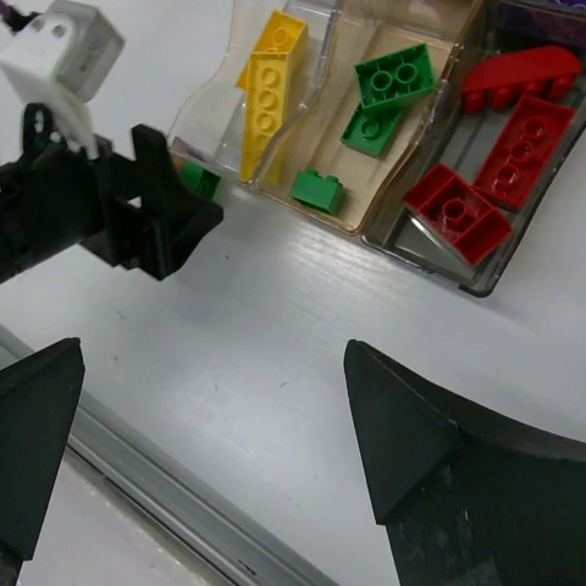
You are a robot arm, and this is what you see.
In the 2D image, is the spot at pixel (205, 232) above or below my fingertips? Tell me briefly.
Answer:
The spot at pixel (205, 232) appears above the fingertips in the 2D image.
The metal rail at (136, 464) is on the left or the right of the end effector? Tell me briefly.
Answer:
Left, no doubt.
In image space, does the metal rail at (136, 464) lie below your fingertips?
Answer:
Yes.
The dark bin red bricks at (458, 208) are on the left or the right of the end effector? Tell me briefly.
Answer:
Right, no doubt.
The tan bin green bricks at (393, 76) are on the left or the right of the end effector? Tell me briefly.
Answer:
Right, no doubt.
